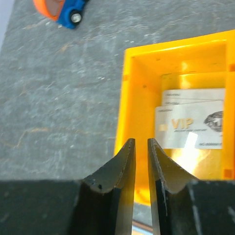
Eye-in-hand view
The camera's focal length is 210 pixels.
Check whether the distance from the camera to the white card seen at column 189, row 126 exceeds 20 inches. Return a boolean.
false

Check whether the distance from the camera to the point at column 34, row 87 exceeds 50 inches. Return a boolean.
false

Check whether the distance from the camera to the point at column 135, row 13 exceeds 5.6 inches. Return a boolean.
true

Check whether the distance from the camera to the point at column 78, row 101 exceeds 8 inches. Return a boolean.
true

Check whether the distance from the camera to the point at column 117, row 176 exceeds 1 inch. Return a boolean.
true

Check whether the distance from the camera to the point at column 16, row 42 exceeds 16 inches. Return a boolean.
true

